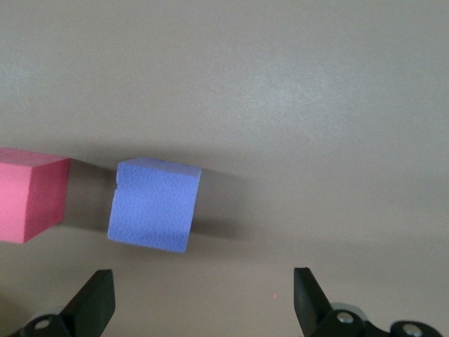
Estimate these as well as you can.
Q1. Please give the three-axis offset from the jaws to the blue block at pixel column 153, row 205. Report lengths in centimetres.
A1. Should be 4.1 cm to the left, 2.0 cm up and 6.5 cm forward.

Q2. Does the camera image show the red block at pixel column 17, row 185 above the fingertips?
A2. Yes.

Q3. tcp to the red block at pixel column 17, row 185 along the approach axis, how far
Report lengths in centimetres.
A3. Approx. 6.1 cm.

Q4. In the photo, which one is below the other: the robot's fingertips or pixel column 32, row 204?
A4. The robot's fingertips appear below pixel column 32, row 204 in the photo.

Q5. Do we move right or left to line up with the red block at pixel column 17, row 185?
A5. Easy: left.

